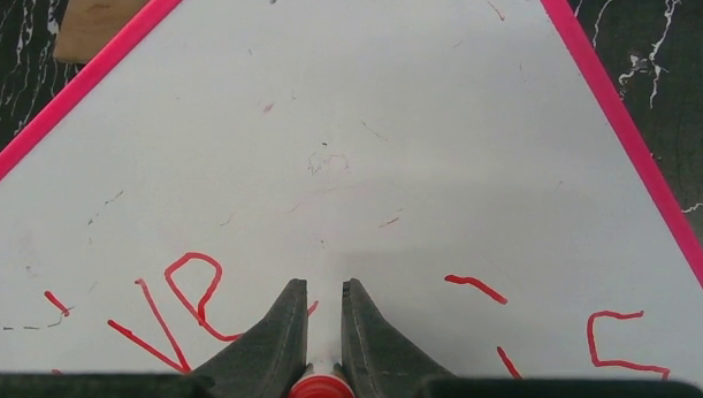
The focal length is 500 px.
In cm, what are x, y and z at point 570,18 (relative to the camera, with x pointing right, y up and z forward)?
(6.3, 5.2, 14.9)

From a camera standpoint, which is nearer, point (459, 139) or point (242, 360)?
point (242, 360)

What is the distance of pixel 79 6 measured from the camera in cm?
53.6

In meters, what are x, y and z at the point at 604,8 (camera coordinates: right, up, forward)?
(0.154, 0.115, 0.314)

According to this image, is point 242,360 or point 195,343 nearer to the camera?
point 242,360

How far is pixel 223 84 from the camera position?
0.156m

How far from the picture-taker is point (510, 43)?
0.152m

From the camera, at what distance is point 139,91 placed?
0.155 m

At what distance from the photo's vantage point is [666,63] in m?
0.293

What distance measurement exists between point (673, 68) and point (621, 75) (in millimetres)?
26

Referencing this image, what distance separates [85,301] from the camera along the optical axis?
0.609ft

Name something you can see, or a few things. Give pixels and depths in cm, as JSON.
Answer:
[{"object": "whiteboard", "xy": [396, 117], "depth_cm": 16.1}]

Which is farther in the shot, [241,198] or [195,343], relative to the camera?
[195,343]

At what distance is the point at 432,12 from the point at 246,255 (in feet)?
0.333

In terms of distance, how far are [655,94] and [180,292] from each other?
0.277 metres

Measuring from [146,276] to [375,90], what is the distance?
4.23 inches

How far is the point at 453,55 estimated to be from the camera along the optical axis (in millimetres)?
154

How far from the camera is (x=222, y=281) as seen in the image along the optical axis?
18.3 cm
